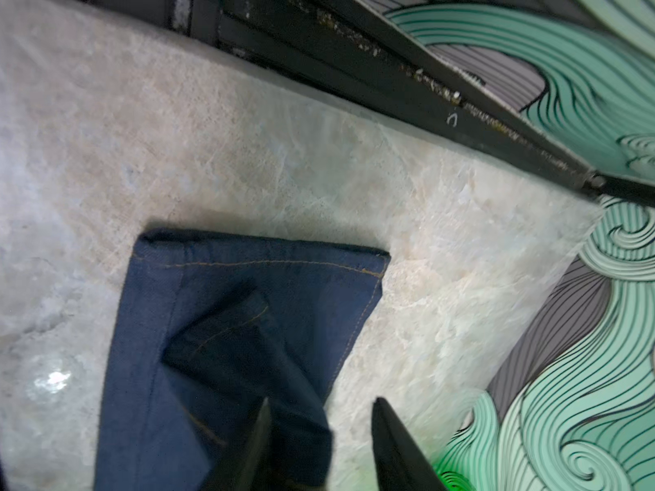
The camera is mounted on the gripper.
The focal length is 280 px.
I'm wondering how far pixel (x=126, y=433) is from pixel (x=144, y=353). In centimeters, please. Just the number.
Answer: 5.6
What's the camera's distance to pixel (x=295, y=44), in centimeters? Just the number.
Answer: 14.5
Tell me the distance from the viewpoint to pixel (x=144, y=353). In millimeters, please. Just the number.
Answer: 136
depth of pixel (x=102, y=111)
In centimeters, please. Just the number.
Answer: 9.5
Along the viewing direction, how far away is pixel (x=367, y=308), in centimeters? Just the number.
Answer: 22.2
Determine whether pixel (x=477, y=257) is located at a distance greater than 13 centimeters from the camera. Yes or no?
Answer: Yes
